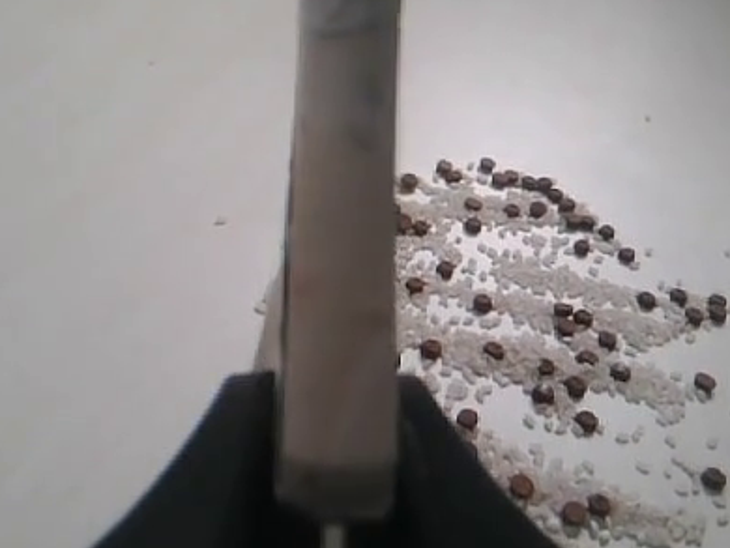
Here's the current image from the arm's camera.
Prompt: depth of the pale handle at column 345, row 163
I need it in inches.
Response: 3.6

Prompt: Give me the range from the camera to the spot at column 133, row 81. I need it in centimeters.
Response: 44.5

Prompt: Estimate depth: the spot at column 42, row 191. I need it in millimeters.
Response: 369

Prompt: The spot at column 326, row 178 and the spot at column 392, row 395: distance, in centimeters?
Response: 2.2

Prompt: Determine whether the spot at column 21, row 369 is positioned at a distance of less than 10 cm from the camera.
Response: Nope.

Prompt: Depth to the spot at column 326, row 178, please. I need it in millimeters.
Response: 90

